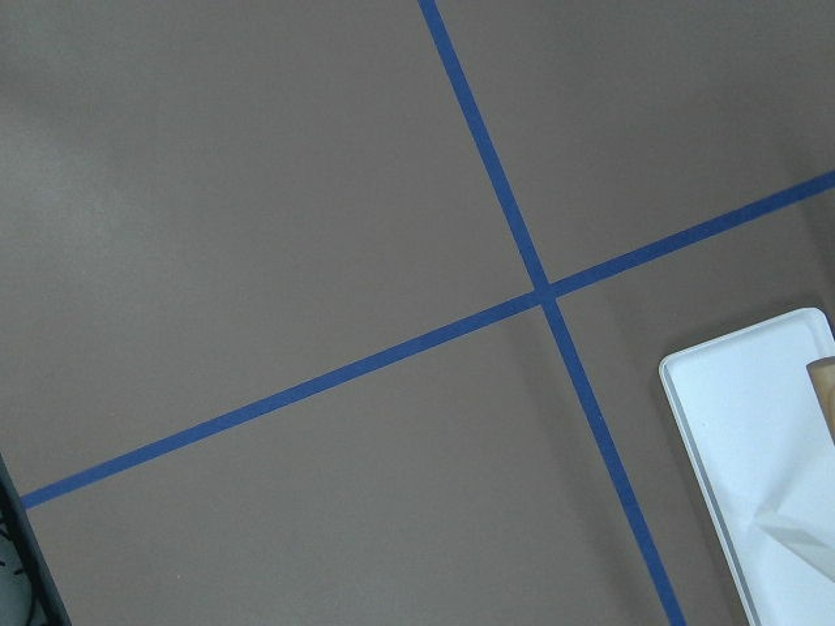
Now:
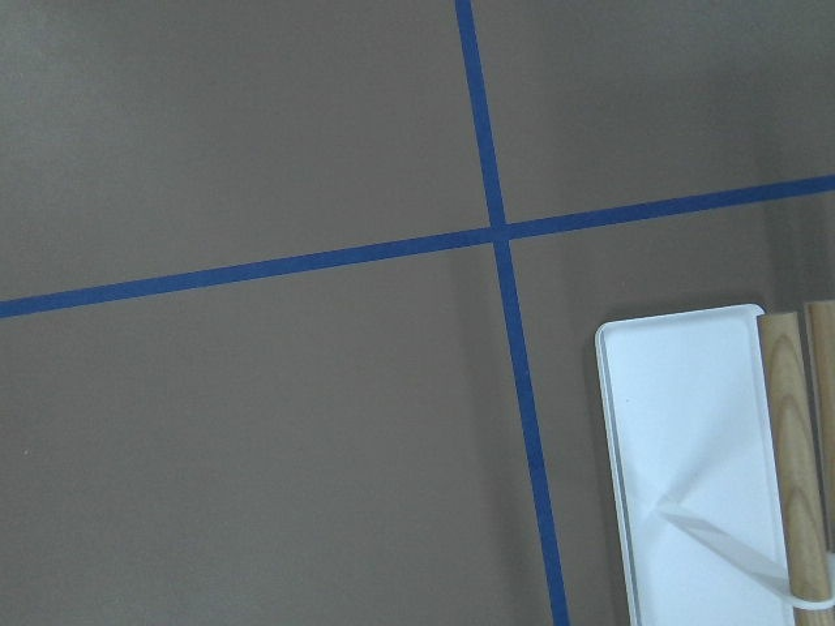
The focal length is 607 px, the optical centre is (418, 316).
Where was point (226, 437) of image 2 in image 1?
[342, 530]
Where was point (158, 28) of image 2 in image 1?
[196, 184]
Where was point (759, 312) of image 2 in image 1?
[819, 312]
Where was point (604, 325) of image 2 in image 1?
[665, 358]
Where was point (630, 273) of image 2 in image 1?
[680, 302]
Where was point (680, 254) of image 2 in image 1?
[726, 273]
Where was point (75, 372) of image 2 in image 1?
[201, 500]
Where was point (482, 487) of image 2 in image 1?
[581, 531]
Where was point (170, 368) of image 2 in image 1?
[279, 480]
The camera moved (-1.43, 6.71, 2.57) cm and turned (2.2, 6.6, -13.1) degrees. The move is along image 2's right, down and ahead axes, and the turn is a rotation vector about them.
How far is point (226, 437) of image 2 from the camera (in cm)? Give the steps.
Match in image 1: (342, 530)
Lens distortion: small
With the camera's turn undone = (342, 530) rotated by (-2.2, -6.6, 13.1) degrees = (217, 530)
Parallax in y = 530 − 437 = 93 px
Pixels from centre = 530 − 316 = 214 px
Depth = (focal length × move down − pixels from centre × move ahead) / parallax = (607 × 6.71 − 214 × 2.57) / 93 = (4072.97 − 549.98) / 93 = 3522.99 / 93 = 37.9 cm
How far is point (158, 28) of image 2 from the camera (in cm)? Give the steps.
Match in image 1: (196, 184)
Lens distortion: small
With the camera's turn undone = (196, 184) rotated by (-2.2, -6.6, 13.1) degrees = (151, 146)
Parallax in y = 146 − 28 = 118 px
Pixels from centre = 146 − 316 = -170 px
Depth = (focal length × move down − pixels from centre × move ahead) / parallax = (607 × 6.71 − (-170) × 2.57) / 118 = (4072.97 − (-436.9)) / 118 = 4509.87 / 118 = 38.2 cm
